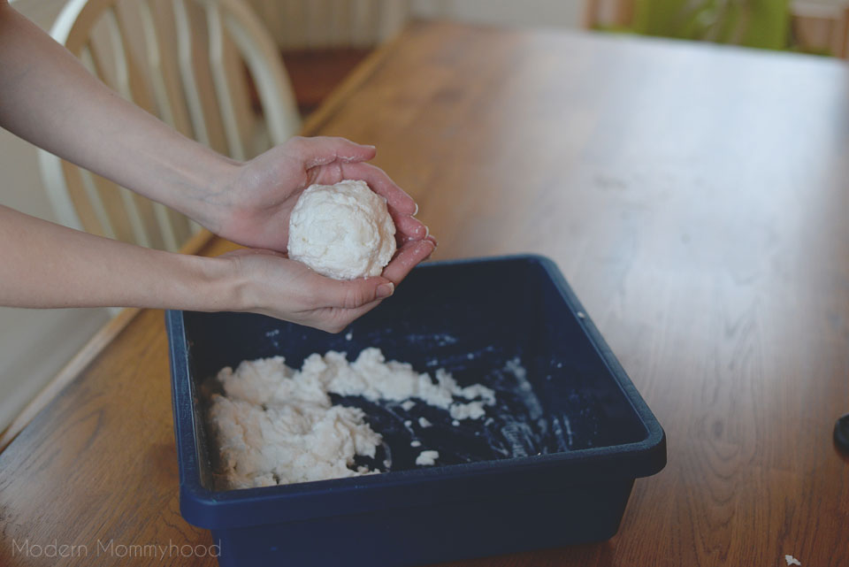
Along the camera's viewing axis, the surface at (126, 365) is thirty-eight inches out.
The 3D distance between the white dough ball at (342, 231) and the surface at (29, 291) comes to nine inches.
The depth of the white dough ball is thirty-five inches.
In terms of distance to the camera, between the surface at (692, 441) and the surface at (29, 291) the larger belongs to the surface at (692, 441).
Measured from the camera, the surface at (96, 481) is thirty-three inches away.
